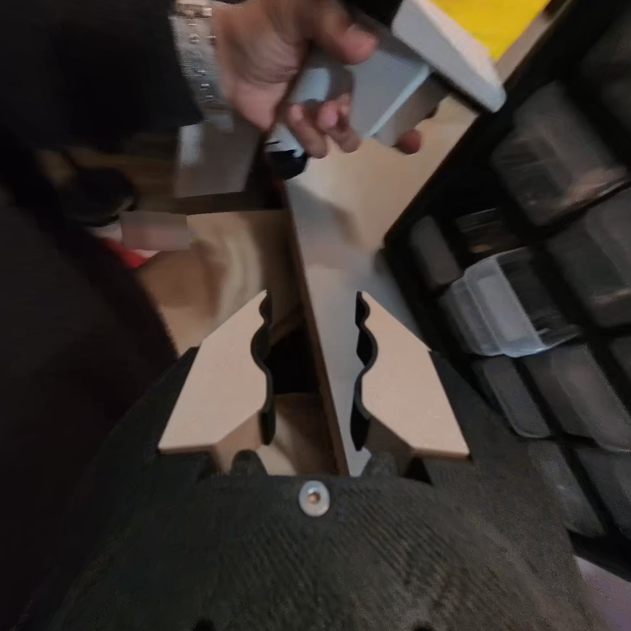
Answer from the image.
> What distance separates pixel (576,464) from the camera, in centimetres? No need to be exact.
16 centimeters
> I need to know: is pixel (397,47) over 6 centimeters from the camera? True or false?
True
> I need to know which of pixel (135,379) and pixel (181,415) is farther from the camera.
Pixel (135,379)
> Can you tell how far pixel (3,23) is from the camera, in centimetres? No need to be exact.
15 centimeters
> Give the depth of pixel (83,568) relative to the camera. Use centimetres. No need to be exact.
4 centimeters
